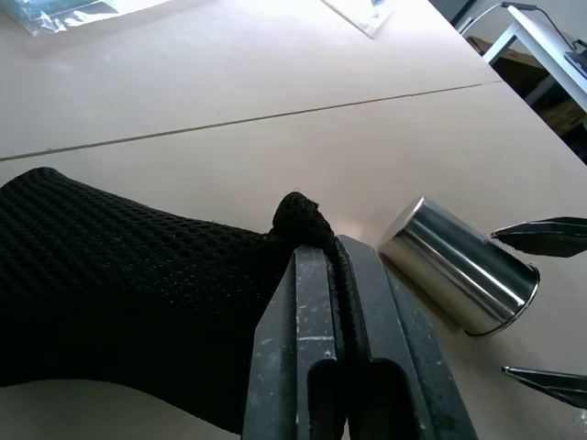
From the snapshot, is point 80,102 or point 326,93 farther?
point 326,93

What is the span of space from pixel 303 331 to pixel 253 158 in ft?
0.633

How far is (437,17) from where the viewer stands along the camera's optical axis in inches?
22.86

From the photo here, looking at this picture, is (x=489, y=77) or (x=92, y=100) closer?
(x=92, y=100)

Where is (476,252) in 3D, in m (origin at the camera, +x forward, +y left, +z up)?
(0.220, -0.111, -0.017)

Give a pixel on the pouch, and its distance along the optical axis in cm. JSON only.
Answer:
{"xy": [118, 285], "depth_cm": 12.0}

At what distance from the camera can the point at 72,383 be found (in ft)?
0.426

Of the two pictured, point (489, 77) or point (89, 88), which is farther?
point (489, 77)

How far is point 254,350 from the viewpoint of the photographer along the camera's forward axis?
0.198 feet

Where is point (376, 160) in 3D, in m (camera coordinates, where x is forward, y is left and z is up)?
(0.301, -0.068, 0.053)

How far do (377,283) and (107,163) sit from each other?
173 mm

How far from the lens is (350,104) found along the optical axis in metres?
0.332

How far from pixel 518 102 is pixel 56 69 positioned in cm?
60.3

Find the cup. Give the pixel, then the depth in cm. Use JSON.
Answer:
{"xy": [458, 267], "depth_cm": 21.9}

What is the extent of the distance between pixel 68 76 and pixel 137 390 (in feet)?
0.598

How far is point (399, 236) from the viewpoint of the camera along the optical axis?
9.06 inches

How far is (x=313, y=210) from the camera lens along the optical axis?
3.65 inches

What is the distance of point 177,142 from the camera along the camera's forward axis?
221mm

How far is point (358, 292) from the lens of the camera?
0.226 feet
